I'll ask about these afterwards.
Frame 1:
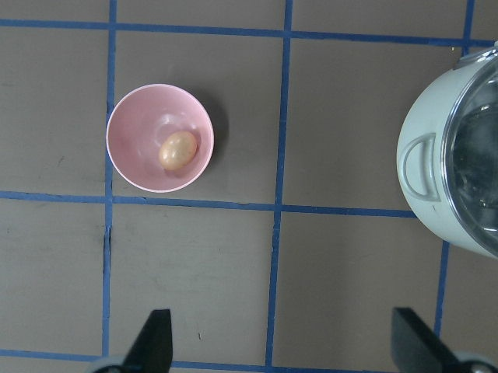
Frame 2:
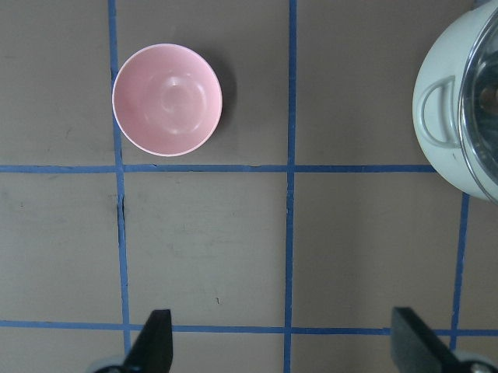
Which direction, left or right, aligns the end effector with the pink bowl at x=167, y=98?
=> Left.
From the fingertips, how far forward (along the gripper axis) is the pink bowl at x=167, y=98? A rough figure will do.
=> 34 cm.
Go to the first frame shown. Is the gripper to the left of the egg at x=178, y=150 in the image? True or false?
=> False.
